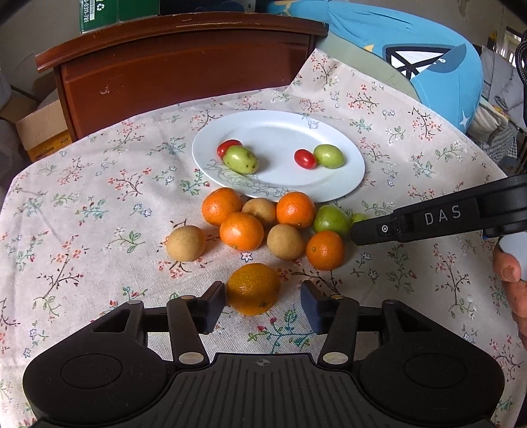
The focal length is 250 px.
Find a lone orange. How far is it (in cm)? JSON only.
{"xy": [252, 288], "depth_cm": 13.3}
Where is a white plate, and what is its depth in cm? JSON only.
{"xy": [283, 131], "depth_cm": 32.5}
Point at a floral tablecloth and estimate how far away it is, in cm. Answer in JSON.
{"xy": [98, 214], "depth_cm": 20.7}
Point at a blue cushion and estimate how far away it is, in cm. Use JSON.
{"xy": [428, 55], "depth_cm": 22.7}
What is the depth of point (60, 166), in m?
0.25
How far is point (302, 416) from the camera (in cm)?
4.1
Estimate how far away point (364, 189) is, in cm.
25.6
